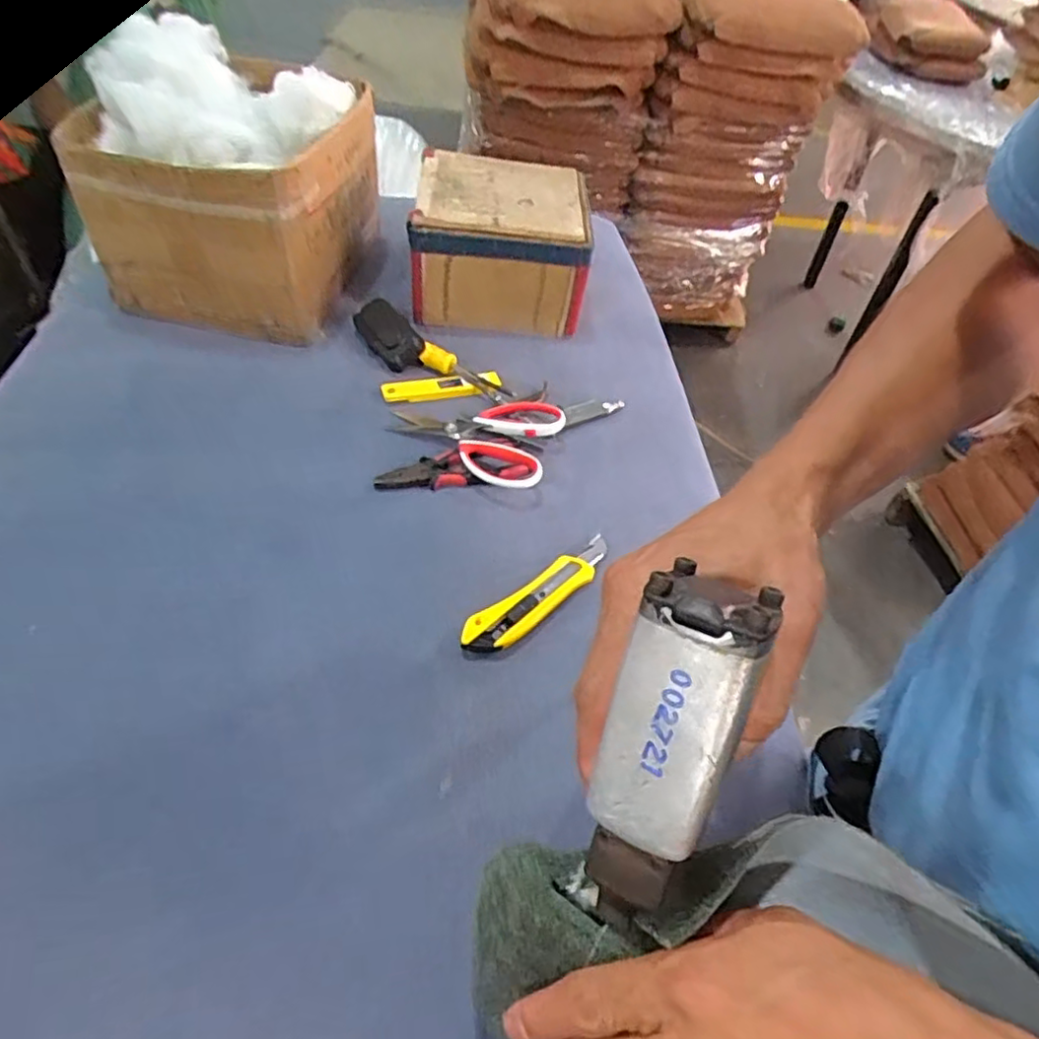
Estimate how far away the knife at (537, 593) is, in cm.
57.4
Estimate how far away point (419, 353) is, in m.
0.752
